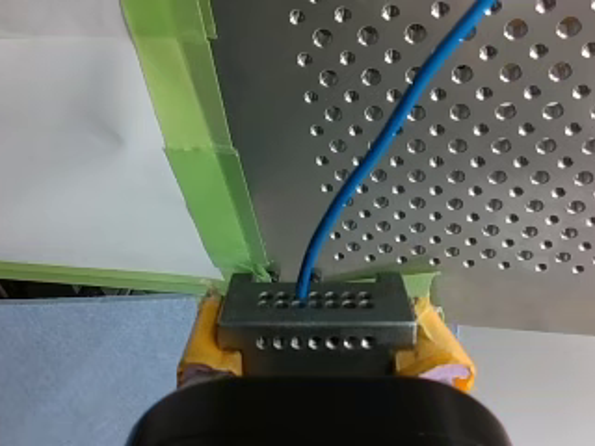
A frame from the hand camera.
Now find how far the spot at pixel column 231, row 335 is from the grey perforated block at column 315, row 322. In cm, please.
1.8
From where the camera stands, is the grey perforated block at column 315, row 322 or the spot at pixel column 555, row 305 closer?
grey perforated block at column 315, row 322
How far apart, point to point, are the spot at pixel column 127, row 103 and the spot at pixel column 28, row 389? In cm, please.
34.2
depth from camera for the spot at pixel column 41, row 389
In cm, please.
51.9
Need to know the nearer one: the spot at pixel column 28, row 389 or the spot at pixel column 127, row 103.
spot at pixel column 127, row 103
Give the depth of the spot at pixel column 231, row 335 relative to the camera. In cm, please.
11.6
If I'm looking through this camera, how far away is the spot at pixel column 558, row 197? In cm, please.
29.2
